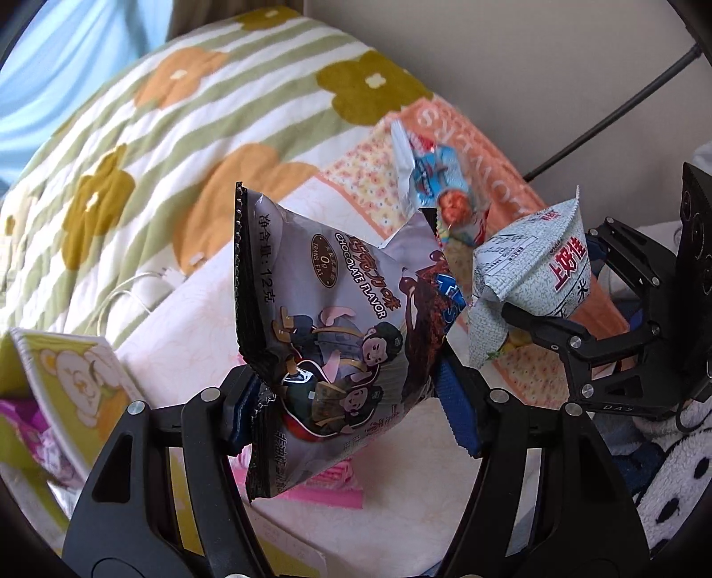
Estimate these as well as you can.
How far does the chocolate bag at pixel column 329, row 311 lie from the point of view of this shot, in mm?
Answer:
Roughly 84 millimetres.
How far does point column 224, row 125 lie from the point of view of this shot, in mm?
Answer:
Roughly 468 millimetres.
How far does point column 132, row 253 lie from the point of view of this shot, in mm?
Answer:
Roughly 368 millimetres.
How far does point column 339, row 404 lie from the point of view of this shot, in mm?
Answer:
Roughly 79 millimetres.
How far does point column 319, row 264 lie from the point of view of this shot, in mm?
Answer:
Roughly 86 millimetres.
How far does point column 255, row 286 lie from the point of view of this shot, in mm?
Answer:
Roughly 74 millimetres.
